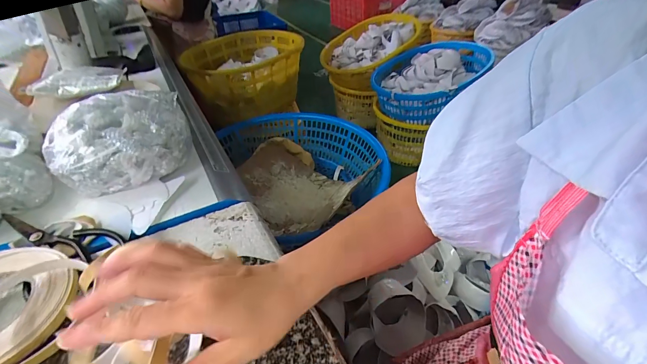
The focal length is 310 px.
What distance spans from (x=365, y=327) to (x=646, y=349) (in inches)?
26.09

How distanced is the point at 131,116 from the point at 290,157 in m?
0.57

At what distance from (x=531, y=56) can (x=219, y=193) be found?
388 mm

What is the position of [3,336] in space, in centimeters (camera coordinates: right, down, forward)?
(-27.7, 13.4, 27.2)

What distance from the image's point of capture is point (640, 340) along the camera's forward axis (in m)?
0.15

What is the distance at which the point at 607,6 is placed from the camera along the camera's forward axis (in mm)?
173

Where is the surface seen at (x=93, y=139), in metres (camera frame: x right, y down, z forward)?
(-0.300, -0.055, 0.409)

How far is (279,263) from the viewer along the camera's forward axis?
0.24m

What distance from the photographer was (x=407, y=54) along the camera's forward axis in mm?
1772

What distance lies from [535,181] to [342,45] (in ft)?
6.55

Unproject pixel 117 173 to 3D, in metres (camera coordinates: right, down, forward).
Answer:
(-0.276, -0.011, 0.421)

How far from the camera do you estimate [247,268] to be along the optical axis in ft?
0.75

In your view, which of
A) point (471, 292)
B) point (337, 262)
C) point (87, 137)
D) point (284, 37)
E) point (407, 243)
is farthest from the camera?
point (284, 37)

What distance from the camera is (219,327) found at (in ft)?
0.62

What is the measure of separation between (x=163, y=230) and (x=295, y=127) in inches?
27.77

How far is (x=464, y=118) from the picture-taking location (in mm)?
246

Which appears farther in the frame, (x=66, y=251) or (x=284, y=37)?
(x=284, y=37)

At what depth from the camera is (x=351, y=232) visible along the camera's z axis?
0.28 metres

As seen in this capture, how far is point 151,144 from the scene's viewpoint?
1.421 feet

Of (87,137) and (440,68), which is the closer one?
(87,137)

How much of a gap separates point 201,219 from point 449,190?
31.6cm

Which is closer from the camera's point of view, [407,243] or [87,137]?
[407,243]

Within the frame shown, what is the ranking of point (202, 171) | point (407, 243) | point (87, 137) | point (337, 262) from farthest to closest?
point (202, 171) → point (87, 137) → point (407, 243) → point (337, 262)
